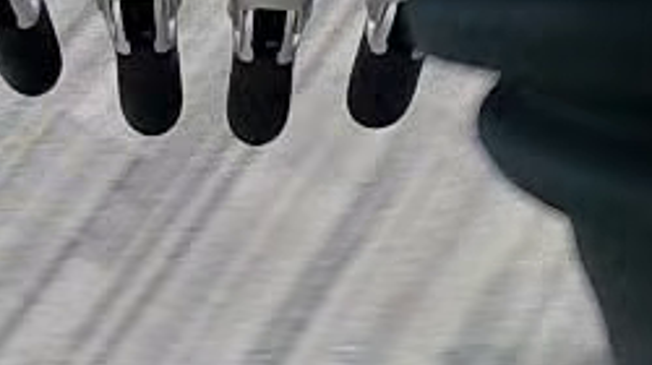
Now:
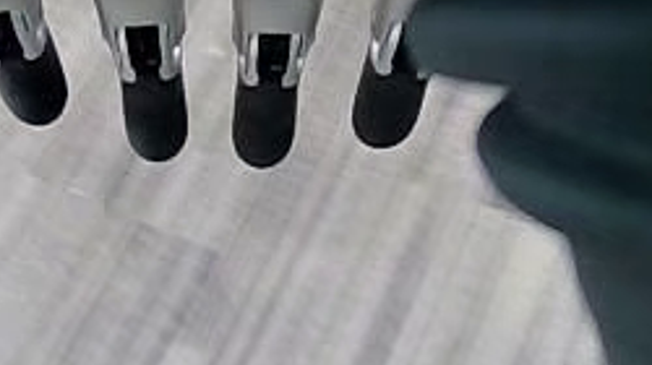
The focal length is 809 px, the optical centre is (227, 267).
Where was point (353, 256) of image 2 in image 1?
[296, 183]
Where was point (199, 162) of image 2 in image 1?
hidden
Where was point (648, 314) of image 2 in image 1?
on the gripper
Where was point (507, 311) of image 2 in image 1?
[465, 268]
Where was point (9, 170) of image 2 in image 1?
out of view
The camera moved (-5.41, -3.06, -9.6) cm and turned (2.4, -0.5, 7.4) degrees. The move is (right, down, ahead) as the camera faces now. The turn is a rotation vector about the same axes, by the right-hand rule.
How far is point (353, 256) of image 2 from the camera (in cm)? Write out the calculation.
Same point in image 1: (296, 183)
Lens distortion: small
Without the rotation = (296, 183) rotated by (-2.4, 0.5, -7.4) degrees = (294, 208)
Parallax in x = 294 − 353 = -59 px
Pixels from centre = 294 − 227 = 67 px
Depth = (focal length × move right − pixels from centre × move ahead) / parallax = (809 × (-5.41) − 67 × (-9.6)) / (-59) = (-4376.69 − (-643.2)) / (-59) = -3733.49 / (-59) = 63.3 cm
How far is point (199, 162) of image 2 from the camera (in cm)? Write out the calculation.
Same point in image 1: hidden, so can't triangulate
Estimated depth ≈ 68.5 cm
